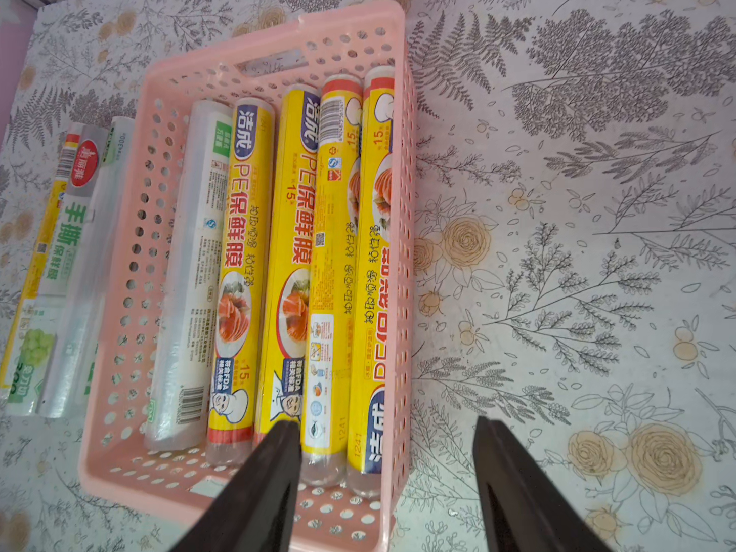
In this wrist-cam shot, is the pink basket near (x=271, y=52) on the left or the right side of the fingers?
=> left
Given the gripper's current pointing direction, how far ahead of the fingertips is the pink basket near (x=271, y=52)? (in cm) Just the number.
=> 25.8
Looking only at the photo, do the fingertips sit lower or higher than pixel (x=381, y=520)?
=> higher
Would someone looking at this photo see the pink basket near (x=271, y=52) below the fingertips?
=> no
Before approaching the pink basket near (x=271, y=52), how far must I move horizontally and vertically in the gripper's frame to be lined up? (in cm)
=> 9.5 left / 9.9 up
